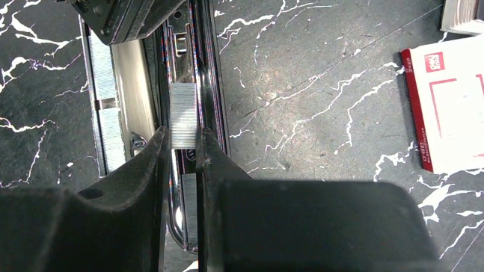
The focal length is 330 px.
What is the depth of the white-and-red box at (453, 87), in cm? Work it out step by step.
Real span ≈ 6.8 cm
Opposite edges: (445, 42), (468, 169)
Span in the image = √((468 - 445)² + (169 - 42)²) = 129 px
Distance from the camera = focal length × real span / span in the image = 330 × 6.8 / 129 = 17.4 cm
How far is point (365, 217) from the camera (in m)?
0.03
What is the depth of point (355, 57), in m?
0.18
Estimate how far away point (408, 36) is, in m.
0.18
